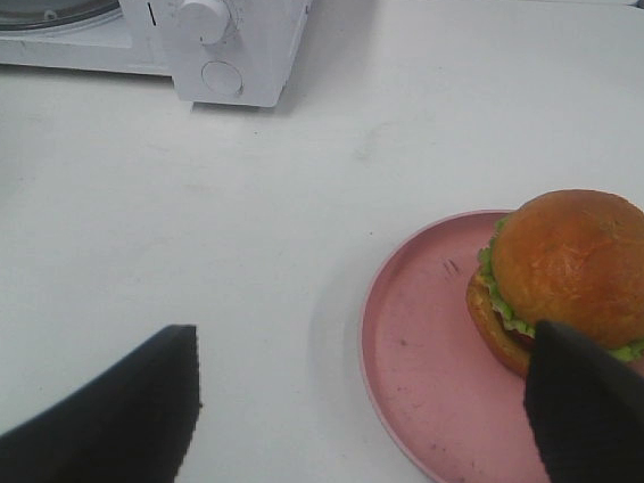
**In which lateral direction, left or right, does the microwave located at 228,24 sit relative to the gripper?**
left

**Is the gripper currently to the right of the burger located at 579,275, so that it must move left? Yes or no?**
no

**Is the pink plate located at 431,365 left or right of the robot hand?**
right

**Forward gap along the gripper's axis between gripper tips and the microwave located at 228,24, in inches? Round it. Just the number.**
15

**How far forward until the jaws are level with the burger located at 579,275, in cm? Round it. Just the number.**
17

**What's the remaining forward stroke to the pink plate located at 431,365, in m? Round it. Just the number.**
0.21

